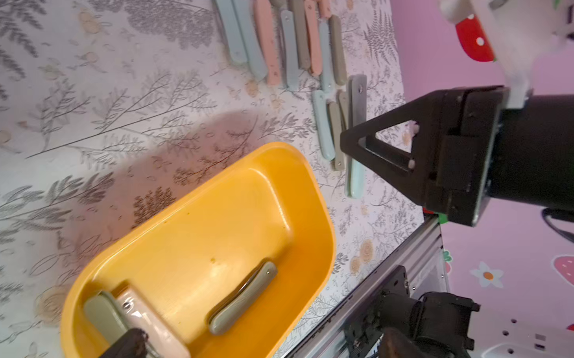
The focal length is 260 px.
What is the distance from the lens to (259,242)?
0.316 meters

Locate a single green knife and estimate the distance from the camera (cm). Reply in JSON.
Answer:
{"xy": [241, 297], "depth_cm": 28.9}

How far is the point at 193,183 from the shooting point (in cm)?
26.9

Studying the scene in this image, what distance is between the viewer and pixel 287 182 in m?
0.316

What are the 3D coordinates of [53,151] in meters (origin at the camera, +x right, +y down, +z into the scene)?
(-0.184, -0.020, 0.195)

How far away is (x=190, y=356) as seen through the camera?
0.834ft

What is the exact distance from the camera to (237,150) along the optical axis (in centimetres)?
30.5

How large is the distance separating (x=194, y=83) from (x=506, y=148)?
26.1cm

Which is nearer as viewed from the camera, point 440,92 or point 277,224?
point 440,92

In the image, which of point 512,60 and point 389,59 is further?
point 389,59

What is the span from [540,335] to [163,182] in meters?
0.459

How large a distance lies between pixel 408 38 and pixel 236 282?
0.610 m

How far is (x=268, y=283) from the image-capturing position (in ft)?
1.026

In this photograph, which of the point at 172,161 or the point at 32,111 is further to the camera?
the point at 172,161

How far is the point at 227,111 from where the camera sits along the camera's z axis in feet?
0.982

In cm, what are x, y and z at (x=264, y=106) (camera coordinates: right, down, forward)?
(-3.0, -8.6, 33.6)

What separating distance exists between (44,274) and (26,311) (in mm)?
26

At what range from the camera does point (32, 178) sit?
0.610 feet
